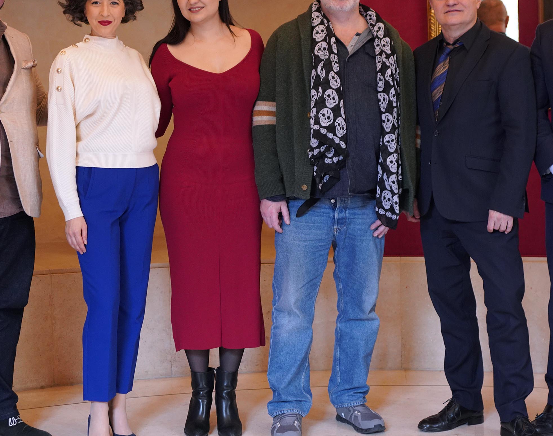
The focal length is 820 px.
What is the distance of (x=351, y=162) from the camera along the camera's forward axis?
3204 mm

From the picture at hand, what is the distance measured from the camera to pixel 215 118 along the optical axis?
3.18m

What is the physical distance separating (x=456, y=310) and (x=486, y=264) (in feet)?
0.88

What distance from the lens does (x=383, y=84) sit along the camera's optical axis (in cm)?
321

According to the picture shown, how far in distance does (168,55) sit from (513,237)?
1.54 m

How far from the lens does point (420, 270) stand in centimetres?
444

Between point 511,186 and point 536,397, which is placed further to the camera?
point 536,397

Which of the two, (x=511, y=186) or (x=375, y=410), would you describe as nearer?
(x=511, y=186)

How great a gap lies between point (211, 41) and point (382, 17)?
108 centimetres

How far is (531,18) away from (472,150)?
1.39m

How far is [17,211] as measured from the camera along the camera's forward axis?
123 inches

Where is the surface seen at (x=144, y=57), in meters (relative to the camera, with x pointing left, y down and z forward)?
(1.09, -1.33, 6.72)

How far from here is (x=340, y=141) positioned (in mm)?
3132

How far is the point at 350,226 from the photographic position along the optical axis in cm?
331

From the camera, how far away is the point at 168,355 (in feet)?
14.2

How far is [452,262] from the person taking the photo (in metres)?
3.39

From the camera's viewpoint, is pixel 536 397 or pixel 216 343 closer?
pixel 216 343

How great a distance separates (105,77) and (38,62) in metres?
3.47

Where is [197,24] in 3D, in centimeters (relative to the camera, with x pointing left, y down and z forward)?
(32, -78, 325)

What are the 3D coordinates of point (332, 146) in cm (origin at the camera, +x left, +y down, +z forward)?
(-21, -27, 313)

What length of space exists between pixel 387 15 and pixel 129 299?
215cm
